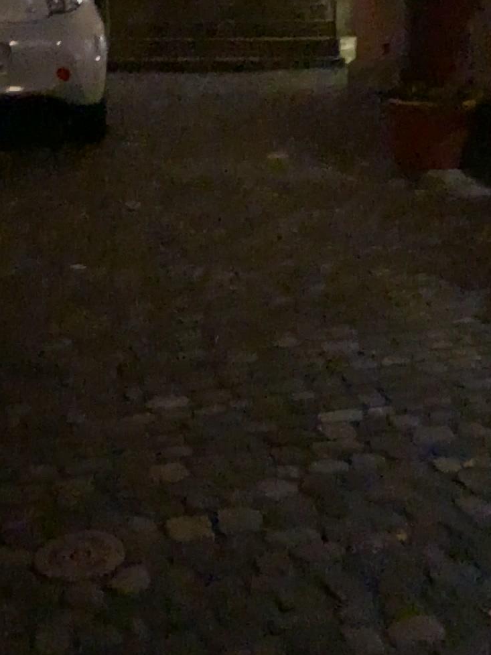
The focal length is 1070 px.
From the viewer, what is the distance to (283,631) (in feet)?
6.75

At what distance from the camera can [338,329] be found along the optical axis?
3438 mm

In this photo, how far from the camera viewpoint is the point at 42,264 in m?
4.10

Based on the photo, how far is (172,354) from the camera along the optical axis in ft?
10.7

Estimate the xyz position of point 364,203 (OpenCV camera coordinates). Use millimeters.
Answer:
(532, -555, 4780)

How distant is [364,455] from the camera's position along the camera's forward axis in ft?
8.79

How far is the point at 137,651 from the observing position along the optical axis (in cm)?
202

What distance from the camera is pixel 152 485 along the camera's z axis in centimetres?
257

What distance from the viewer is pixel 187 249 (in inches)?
166

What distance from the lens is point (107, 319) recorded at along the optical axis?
3554 mm
